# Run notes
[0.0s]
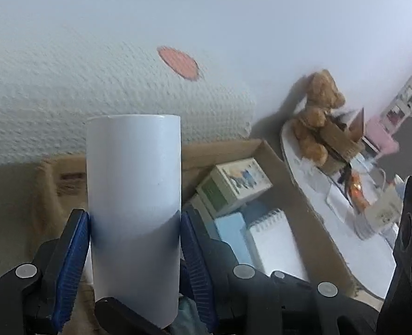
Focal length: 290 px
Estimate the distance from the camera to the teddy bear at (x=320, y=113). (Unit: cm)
Approximately 75.0 cm.

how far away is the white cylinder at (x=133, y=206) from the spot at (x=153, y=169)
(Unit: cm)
Approximately 1.6 cm.

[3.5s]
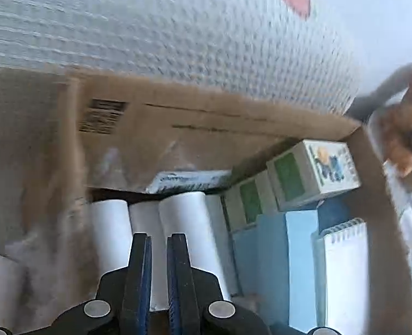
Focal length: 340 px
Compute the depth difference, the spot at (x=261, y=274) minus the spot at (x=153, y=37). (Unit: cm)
Approximately 9.3 cm.

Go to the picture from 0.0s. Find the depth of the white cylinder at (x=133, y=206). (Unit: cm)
Approximately 10.5 cm.

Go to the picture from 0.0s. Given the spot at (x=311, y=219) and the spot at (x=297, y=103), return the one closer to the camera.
The spot at (x=311, y=219).

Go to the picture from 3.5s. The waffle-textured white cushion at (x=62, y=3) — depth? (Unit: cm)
Approximately 14.7 cm.

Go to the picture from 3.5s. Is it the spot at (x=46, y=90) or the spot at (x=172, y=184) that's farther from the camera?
The spot at (x=172, y=184).

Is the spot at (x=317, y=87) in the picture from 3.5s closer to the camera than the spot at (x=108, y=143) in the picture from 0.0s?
No.

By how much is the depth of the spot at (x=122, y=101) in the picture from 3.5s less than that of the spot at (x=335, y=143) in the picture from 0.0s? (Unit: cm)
56.1 cm.

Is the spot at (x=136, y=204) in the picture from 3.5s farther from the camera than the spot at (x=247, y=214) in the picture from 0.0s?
No.

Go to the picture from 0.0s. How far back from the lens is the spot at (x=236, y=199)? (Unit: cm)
Approximately 33.0 cm.

